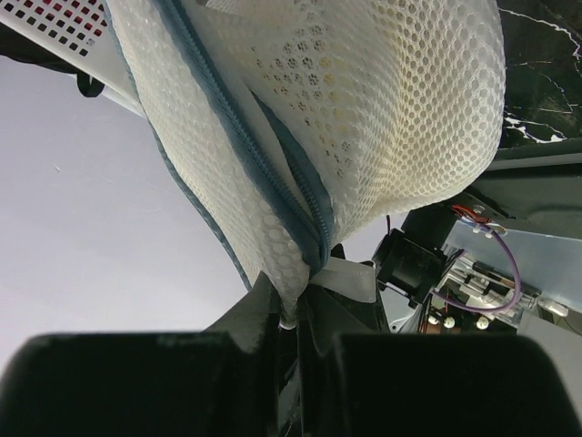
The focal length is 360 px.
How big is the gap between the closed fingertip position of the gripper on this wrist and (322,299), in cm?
5.0

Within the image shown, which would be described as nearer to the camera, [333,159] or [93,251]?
[333,159]

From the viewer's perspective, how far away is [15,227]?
0.68 m

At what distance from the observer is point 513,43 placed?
0.600 ft

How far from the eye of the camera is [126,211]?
28.07 inches

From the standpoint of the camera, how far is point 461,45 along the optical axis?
0.12 m

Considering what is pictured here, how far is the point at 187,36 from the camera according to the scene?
0.08 meters

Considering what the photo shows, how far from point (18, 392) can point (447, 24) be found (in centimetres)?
14.4

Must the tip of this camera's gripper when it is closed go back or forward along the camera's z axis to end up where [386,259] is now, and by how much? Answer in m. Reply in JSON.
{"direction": "forward", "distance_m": 0.324}

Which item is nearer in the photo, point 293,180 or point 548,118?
point 293,180

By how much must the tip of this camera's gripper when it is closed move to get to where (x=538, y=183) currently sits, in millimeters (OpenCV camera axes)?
(216, -54, 160)

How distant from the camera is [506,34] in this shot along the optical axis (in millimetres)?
180

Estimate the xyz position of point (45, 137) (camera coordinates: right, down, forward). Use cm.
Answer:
(-47.5, -16.3, 67.2)

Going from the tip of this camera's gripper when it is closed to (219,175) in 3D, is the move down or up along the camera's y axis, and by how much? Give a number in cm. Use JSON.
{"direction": "up", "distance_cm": 3.2}

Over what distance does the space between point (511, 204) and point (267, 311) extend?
38.5 centimetres

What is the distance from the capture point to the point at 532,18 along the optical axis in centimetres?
16.4

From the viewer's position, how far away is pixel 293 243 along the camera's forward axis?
0.319 feet

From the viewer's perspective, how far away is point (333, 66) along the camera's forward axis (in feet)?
0.36

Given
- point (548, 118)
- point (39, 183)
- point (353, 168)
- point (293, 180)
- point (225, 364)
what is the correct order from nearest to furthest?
point (225, 364) < point (293, 180) < point (353, 168) < point (548, 118) < point (39, 183)

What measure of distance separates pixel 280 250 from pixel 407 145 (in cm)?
8.0

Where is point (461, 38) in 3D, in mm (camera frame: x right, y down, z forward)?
(57, -63, 121)

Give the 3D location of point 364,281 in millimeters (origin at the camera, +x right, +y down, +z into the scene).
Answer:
(29, 25, 149)

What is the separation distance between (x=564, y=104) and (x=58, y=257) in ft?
2.65

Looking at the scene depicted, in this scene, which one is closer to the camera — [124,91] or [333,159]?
[333,159]

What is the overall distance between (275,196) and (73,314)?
2.596ft

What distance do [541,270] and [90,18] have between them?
0.74 metres

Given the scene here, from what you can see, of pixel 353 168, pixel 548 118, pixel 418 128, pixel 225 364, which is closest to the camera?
pixel 225 364
